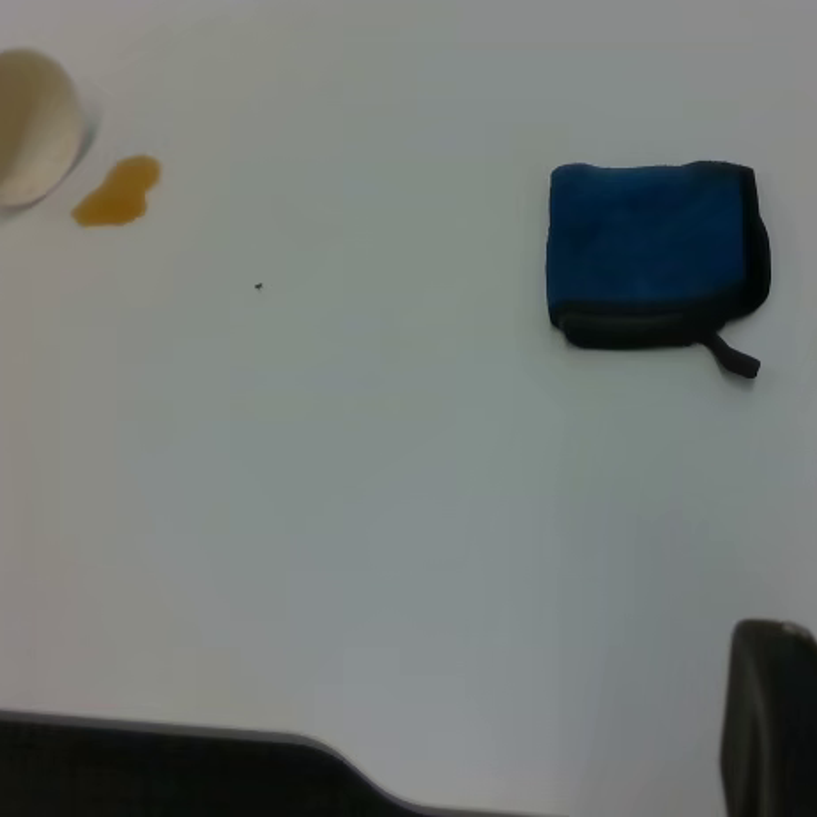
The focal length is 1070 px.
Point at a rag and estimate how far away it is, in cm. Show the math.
Location: (656, 250)
Edge pixels: (547, 270), (770, 270)
Apparent size = 770 - 547 = 223 px
True size: about 11.6 cm
Distance = focal length * true size / apparent size = 1070 * 11.6 / 223 = 55.7 cm
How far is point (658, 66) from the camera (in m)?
0.67
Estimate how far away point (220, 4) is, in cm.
72.1
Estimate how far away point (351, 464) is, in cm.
53.4
